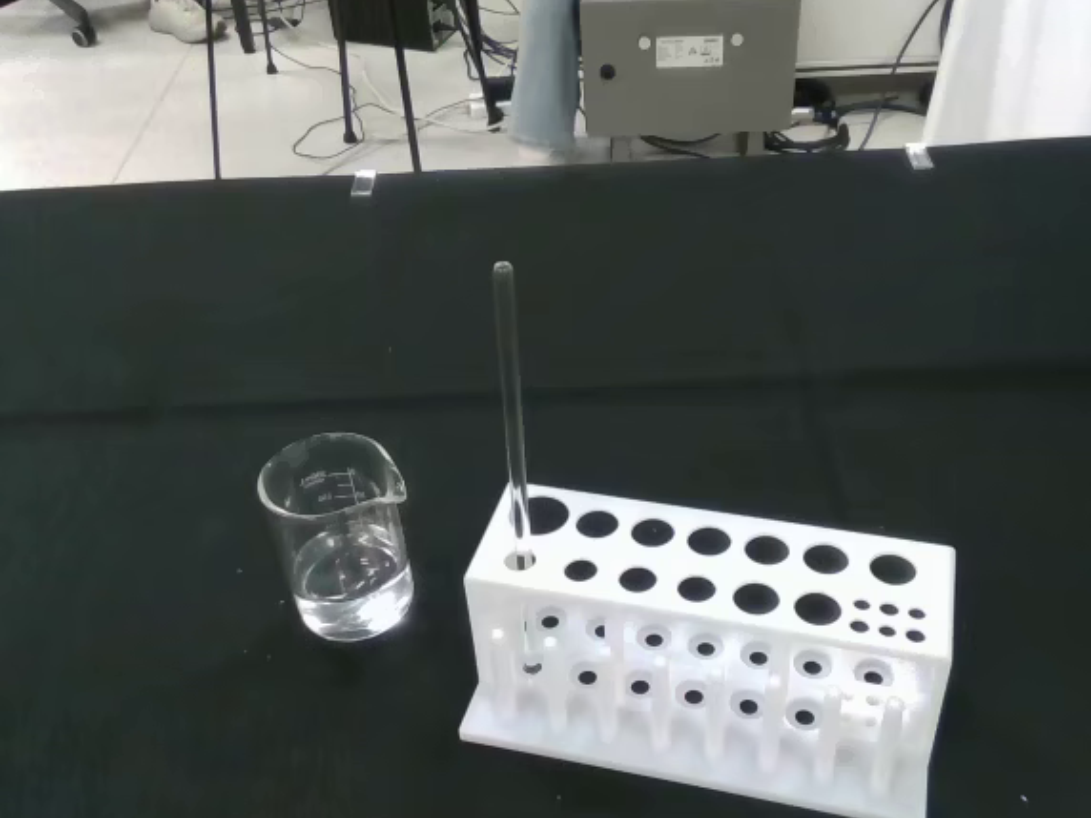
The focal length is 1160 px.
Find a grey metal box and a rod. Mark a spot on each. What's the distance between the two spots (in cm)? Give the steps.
Grey metal box: at (634, 94), depth ~ 246.3 cm
Rod: at (502, 273), depth ~ 47.1 cm
Difference in the image plane ~ 66.5 cm
Depth difference = 246.3 - 47.1 = 199.2 cm
Straight-line distance = sqrt(difference in the image plane**2 + depth difference**2) = sqrt(66.5**2 + 199.2**2) = 210.0 cm
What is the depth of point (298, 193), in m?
1.034
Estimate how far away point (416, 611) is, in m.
0.660
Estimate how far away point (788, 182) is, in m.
1.032
